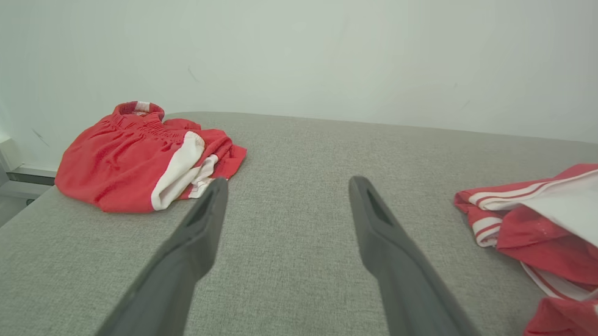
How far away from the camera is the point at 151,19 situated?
1.978ft

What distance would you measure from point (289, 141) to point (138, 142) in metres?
0.185

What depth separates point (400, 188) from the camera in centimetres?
31.5

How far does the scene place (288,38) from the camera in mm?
603

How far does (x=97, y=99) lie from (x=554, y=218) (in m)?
0.855

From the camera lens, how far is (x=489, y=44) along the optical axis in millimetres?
577

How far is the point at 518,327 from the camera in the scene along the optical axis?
19.3 centimetres

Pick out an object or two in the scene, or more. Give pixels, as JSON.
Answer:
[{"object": "garment", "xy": [583, 233]}]

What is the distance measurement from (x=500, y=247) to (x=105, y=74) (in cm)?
79.6

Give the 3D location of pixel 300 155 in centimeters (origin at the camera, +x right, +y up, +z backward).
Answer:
(0.3, 1.6, -36.5)

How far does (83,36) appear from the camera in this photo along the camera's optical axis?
0.628 meters

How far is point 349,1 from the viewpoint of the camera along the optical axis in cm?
56.6

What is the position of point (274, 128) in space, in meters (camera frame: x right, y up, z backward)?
(-0.035, 0.058, -0.439)

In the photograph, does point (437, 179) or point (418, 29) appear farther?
point (418, 29)

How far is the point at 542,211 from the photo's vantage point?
221 millimetres

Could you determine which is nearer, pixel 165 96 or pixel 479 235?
pixel 479 235

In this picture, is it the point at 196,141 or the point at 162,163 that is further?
the point at 196,141

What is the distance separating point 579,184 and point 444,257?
0.131m
